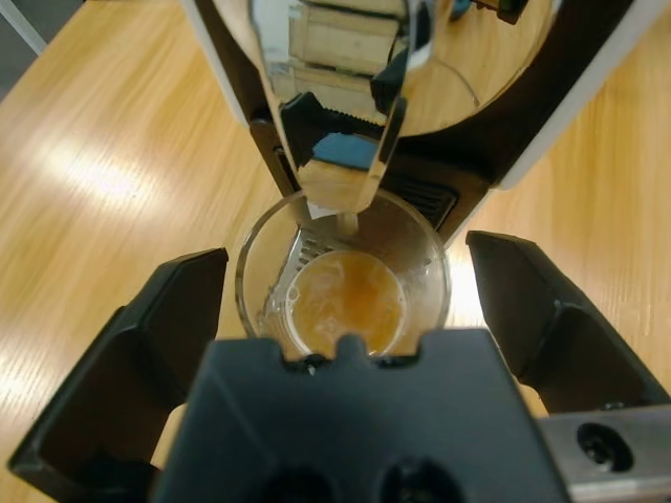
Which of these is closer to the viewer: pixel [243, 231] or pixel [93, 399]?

Pixel [93, 399].

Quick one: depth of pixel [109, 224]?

0.229 meters.

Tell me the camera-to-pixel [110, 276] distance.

0.217 meters.

